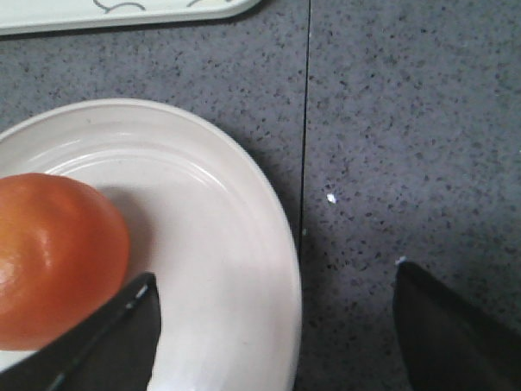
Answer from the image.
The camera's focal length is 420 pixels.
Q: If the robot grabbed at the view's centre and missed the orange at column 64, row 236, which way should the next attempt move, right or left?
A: left
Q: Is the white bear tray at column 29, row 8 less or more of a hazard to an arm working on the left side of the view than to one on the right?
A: more
